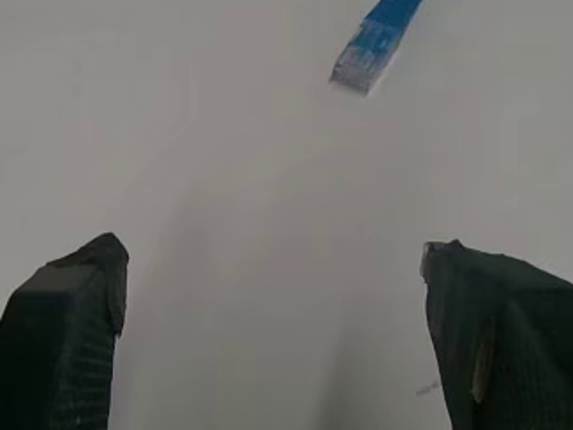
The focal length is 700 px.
[INFO] the spot at pixel (x=385, y=88) camera depth: 7.9 inches
[INFO] camera depth of the spot at pixel (x=99, y=168): 7.2 inches
[INFO] the spot at pixel (x=309, y=423) camera depth: 5.9 inches
